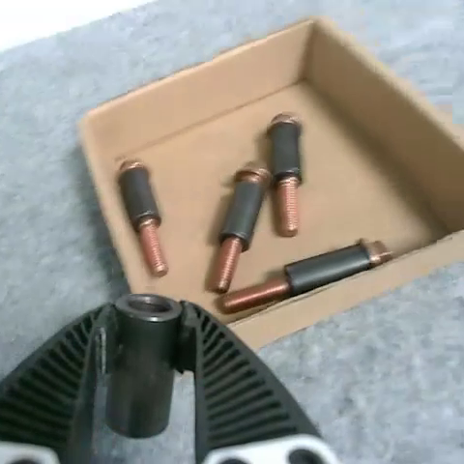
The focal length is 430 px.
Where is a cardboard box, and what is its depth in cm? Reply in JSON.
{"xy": [385, 159], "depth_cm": 23.5}
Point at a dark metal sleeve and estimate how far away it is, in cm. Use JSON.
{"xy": [311, 273], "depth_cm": 19.0}
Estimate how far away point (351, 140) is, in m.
0.248
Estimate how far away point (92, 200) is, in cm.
26.8
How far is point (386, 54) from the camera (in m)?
0.285
